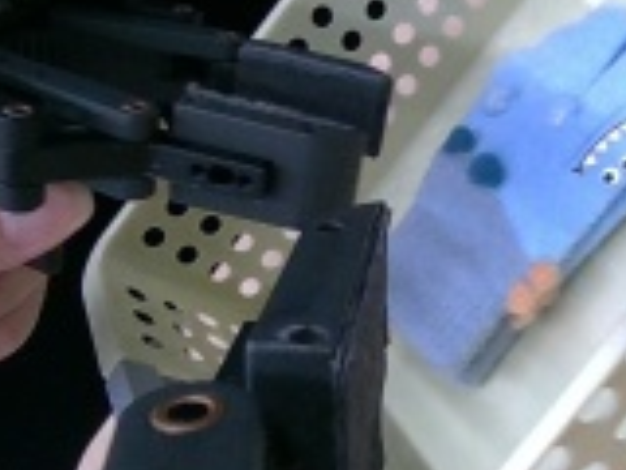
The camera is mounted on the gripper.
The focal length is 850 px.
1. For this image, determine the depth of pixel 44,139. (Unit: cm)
Pixel 44,139 sits about 17.9 centimetres away.
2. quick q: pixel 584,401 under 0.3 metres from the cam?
yes
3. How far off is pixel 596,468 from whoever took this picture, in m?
About 0.173 metres from the camera.
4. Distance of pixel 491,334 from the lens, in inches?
Looks like 10.1 inches.
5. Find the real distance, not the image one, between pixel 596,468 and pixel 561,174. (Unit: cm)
About 10.8 centimetres apart.
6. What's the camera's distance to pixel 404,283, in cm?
Somewhere near 28.2 centimetres.
